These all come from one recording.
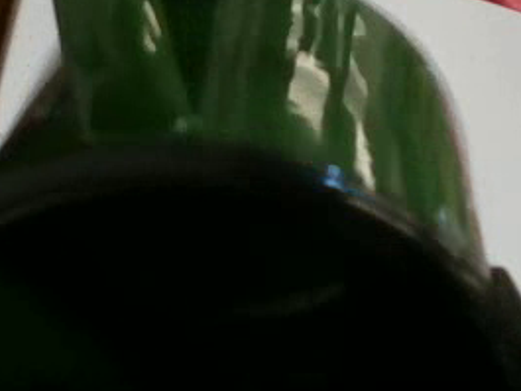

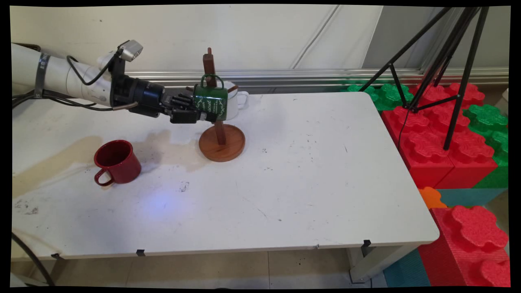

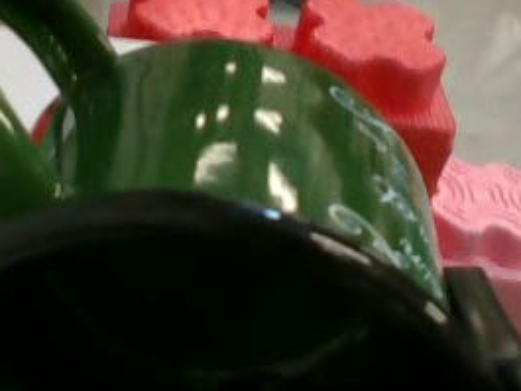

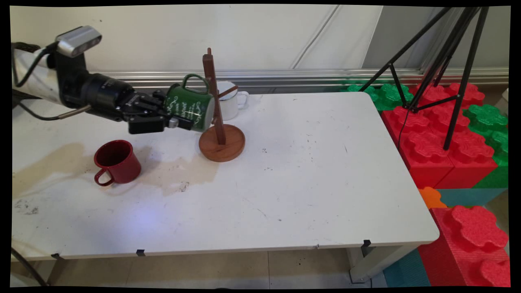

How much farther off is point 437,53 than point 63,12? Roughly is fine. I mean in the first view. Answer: approx. 0.59 meters
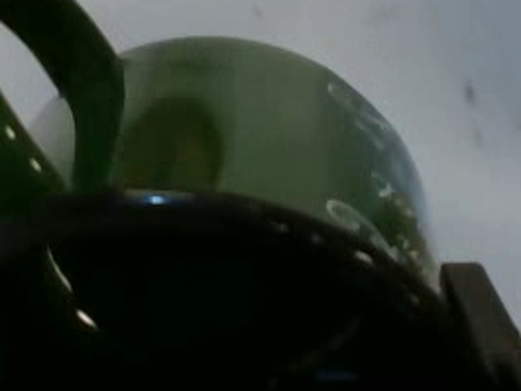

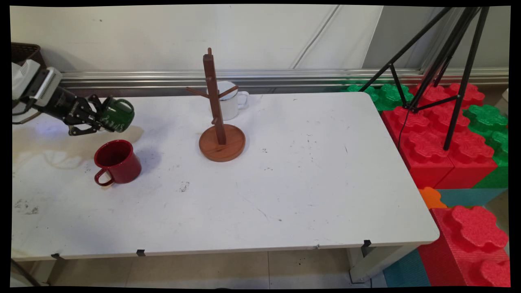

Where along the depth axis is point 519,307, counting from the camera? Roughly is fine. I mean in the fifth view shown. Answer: approx. 0.29 meters
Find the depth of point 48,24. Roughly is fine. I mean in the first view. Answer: approx. 0.62 meters
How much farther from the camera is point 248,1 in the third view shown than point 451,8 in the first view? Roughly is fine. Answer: 0.25 meters
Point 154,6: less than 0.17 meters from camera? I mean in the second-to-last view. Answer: no
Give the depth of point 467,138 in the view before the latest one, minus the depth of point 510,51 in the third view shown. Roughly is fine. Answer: -1.98 meters
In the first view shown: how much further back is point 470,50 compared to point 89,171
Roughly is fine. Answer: approx. 0.62 meters
